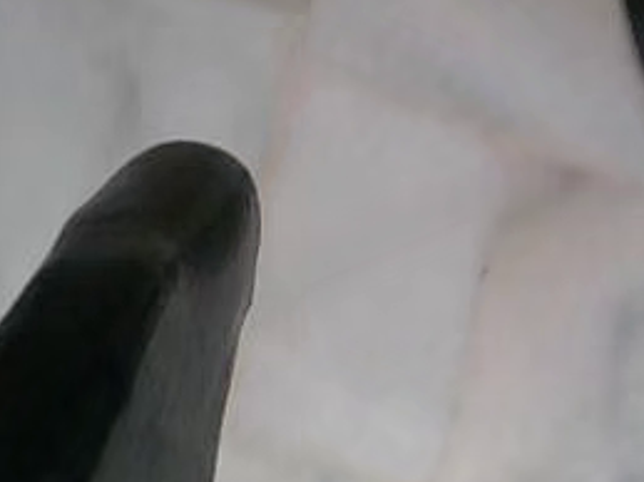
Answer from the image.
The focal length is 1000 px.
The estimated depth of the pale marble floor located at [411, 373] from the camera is 64.1 cm.
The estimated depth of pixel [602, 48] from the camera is 55.4 cm.
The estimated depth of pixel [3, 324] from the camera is 7.3 cm.
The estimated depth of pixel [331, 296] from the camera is 63.9 cm.
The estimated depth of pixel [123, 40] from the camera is 63.3 cm.
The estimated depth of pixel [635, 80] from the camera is 55.4 cm.
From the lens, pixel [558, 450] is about 63.1 cm away.
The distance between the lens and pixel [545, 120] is 57.4 cm.
